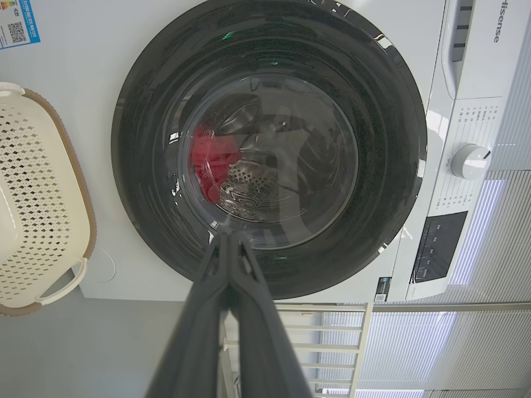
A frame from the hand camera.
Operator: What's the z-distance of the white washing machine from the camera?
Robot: ~44.1 cm
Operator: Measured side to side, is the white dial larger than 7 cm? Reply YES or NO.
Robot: NO
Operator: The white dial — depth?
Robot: ~39.4 cm
